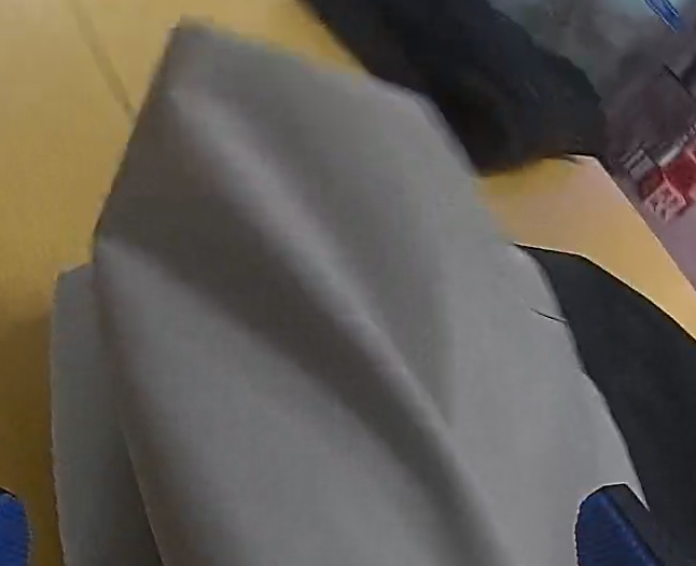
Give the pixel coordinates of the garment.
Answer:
(336, 454)

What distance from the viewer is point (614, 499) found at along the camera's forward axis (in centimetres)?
10.2

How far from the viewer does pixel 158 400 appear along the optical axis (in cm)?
15.8

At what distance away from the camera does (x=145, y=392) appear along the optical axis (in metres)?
0.159

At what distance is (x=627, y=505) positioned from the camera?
3.97 inches

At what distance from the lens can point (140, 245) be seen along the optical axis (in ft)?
0.586
